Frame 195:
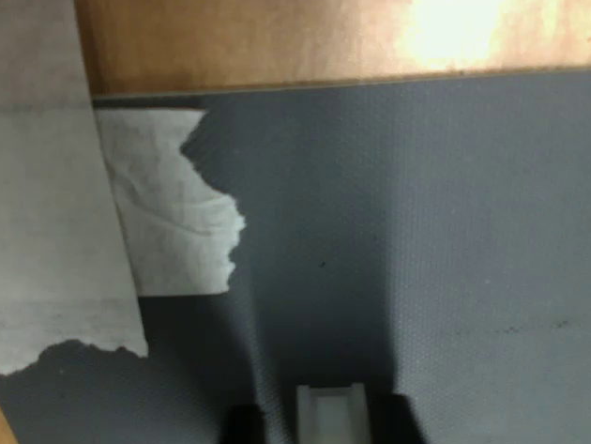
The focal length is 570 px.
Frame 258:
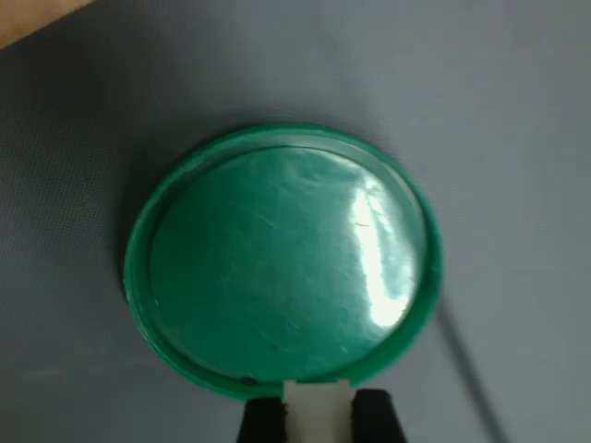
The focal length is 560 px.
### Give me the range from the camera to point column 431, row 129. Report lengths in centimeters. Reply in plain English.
I'd say 15.0 cm.

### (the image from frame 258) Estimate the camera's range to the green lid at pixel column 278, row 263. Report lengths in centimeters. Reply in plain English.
It's roughly 15.8 cm from the lens.

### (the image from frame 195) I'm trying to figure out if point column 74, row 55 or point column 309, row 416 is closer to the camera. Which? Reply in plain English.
Point column 74, row 55 is closer to the camera.

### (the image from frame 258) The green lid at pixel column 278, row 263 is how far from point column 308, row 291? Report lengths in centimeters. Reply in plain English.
Estimated: 1.3 cm.

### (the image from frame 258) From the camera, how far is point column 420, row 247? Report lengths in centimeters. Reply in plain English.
Somewhere near 16.2 cm.

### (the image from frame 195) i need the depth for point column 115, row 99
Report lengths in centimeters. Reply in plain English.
7.3 cm, roughly.

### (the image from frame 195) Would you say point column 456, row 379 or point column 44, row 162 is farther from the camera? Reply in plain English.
Point column 456, row 379 is farther.

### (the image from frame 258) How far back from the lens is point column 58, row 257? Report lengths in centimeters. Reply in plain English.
It's 15.5 cm away.

